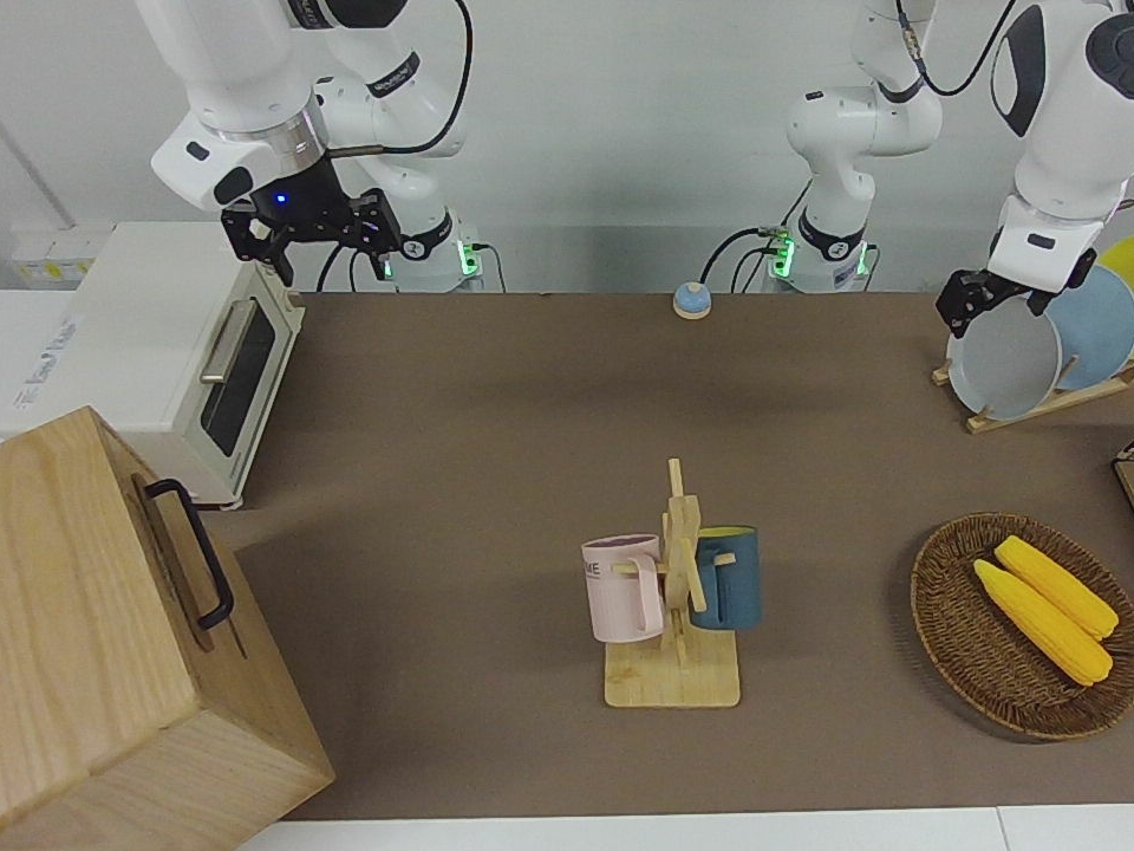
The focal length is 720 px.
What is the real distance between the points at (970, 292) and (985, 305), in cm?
4.1
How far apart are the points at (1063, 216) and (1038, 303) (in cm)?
21.4
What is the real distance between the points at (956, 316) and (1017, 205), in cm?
14.9
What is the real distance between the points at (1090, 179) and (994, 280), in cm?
16.2
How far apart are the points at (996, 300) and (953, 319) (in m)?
0.04
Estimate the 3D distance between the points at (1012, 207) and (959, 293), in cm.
11.4
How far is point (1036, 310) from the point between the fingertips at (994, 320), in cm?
4.5
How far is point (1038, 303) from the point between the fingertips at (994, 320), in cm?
4.8
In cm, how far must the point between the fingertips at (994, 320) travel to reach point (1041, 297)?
5.2
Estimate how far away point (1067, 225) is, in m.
0.62
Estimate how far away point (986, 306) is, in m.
0.75
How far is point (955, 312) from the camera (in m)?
0.76
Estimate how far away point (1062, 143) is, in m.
0.56
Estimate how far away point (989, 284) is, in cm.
73.2
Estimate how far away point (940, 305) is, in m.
0.78
